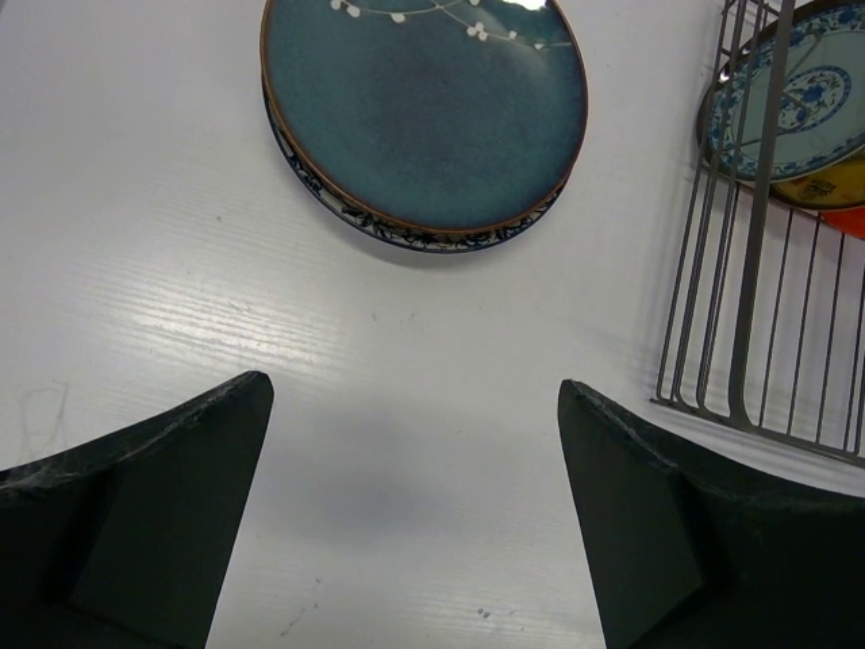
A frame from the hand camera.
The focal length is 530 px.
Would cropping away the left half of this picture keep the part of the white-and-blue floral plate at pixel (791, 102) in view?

yes

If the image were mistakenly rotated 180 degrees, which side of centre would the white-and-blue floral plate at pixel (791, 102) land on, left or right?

left

